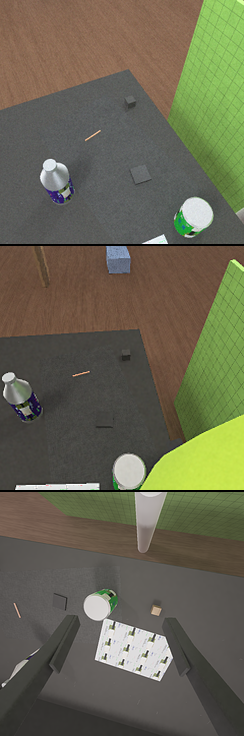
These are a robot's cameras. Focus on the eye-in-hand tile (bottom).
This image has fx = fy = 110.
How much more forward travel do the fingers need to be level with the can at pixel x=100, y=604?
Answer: Roughly 17 cm.
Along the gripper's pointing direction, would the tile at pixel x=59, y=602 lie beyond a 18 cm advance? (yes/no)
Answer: Yes.
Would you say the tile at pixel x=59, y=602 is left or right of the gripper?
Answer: Left.
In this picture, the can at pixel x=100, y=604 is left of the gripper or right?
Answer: Left.
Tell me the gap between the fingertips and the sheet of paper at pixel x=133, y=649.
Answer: Roughly 38 cm.
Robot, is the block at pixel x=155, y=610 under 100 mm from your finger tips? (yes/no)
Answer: No.
